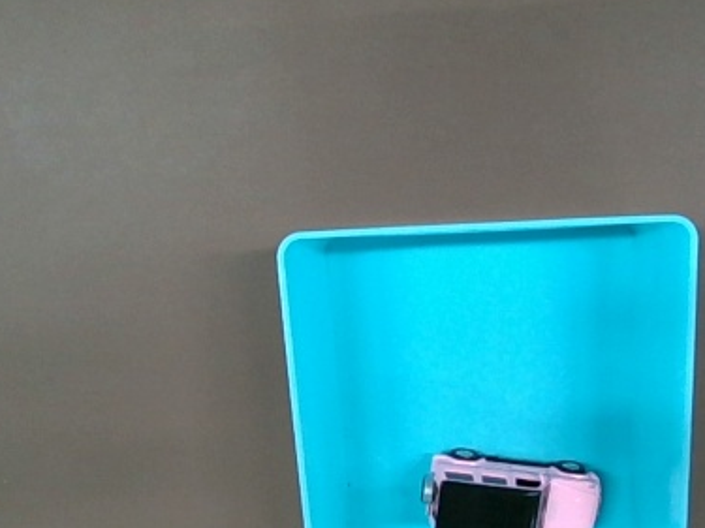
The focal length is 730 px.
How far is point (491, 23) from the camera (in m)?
0.482
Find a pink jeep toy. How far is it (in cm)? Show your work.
Position in the image: (482, 496)
Edge pixels: (424, 488), (597, 509)
Size in pixels = sqrt((597 - 424)^2 + (509 - 488)^2) = 174 px
Physical size ≈ 12.5 cm
Distance = focal length * physical size / size in pixels = 730 * 12.5 / 174 = 52.4 cm
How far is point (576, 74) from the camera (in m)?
0.488
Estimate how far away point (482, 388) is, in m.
0.543
